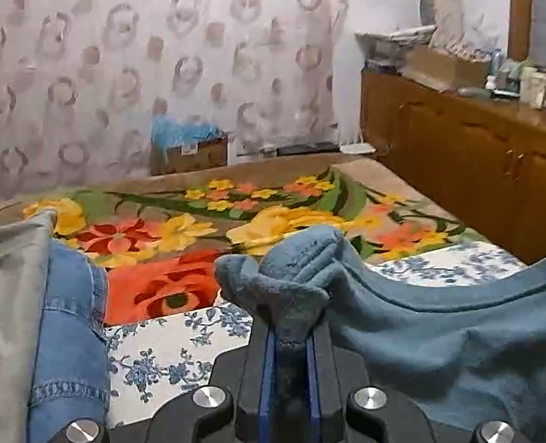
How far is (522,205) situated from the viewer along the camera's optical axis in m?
1.32

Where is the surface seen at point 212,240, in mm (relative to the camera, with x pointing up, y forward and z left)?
(-46, 984, 145)

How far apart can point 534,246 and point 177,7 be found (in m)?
1.80

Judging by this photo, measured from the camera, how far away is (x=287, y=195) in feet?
4.00

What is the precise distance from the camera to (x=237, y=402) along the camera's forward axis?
7.7 cm

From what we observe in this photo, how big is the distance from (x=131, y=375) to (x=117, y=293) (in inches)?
20.24

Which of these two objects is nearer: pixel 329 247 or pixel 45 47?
pixel 329 247

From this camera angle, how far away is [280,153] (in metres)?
2.03

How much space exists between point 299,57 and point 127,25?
84.6 cm

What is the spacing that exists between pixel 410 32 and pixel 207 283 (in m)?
1.67

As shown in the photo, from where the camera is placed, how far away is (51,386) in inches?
7.59

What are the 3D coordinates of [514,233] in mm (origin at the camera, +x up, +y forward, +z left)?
(-46, 1376, -913)

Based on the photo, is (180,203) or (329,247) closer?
(329,247)

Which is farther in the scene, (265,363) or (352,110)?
(352,110)

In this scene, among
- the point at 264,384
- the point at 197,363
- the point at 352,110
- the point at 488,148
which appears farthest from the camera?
the point at 352,110

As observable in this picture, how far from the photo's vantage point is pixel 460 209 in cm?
162.9

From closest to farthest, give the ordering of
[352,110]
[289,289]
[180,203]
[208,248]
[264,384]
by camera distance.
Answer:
1. [264,384]
2. [289,289]
3. [208,248]
4. [180,203]
5. [352,110]

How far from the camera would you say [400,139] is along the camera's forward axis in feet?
6.32

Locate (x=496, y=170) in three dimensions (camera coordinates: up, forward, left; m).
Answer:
(0.195, 1.408, -0.855)

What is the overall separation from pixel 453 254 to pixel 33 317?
0.44 metres

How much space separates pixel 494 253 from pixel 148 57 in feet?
5.59

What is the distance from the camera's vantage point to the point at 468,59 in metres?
1.59

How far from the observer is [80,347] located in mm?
231
